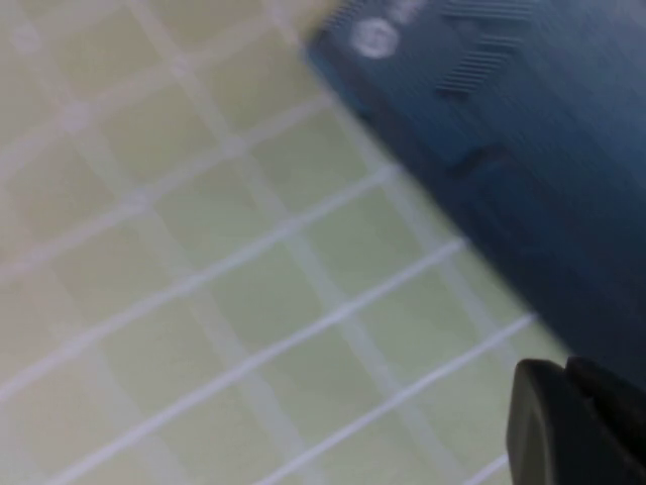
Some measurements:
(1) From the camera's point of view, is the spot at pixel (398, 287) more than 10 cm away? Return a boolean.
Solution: True
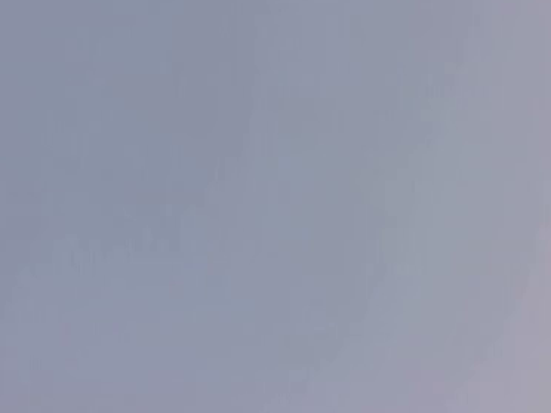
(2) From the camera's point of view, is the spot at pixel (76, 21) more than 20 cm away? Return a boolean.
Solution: True
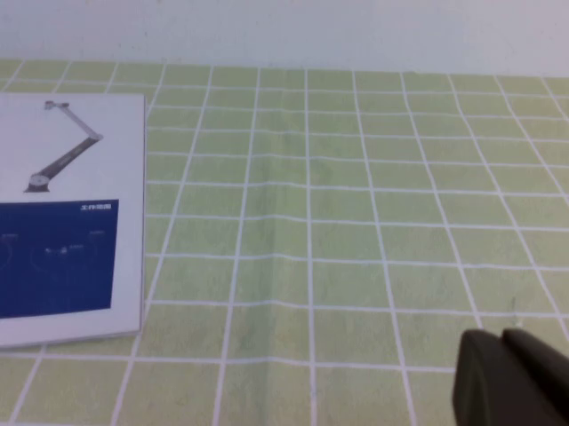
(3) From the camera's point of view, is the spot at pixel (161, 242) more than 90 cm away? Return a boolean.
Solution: False
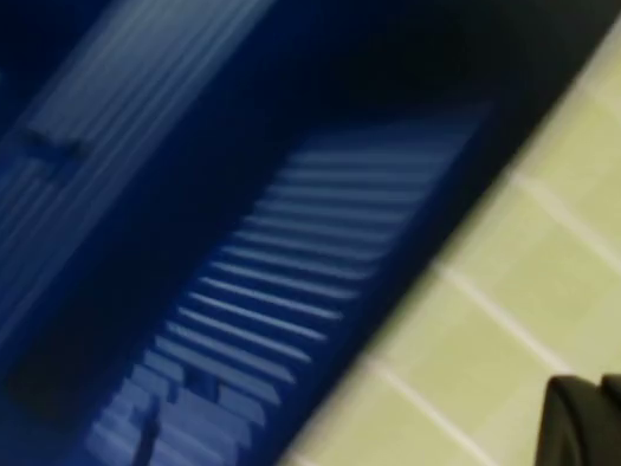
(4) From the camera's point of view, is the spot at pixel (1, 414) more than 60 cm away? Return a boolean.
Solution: False
